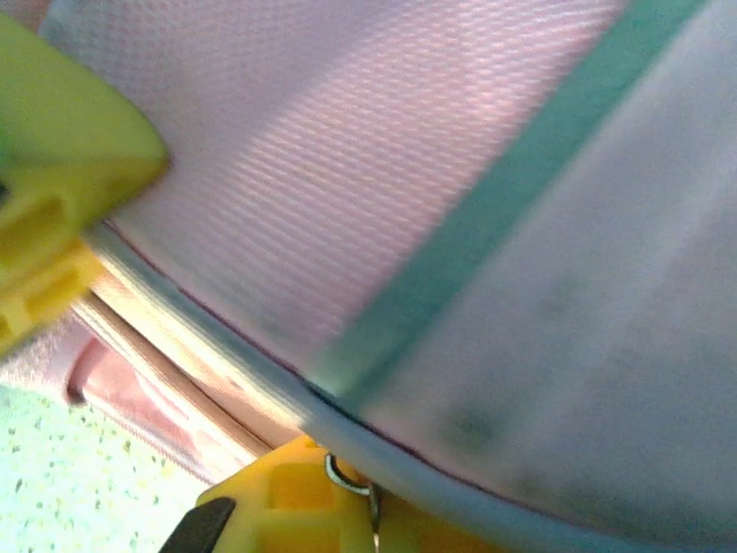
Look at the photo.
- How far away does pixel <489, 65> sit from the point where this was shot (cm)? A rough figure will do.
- Maybe 9cm.
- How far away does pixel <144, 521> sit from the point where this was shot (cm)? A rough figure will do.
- Maybe 18cm.
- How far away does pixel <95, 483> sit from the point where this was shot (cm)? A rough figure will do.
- Maybe 18cm.
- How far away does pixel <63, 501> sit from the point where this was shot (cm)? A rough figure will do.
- Maybe 18cm.
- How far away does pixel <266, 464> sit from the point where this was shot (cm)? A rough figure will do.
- Maybe 7cm.
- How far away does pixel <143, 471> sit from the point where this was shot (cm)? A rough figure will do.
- Maybe 18cm.
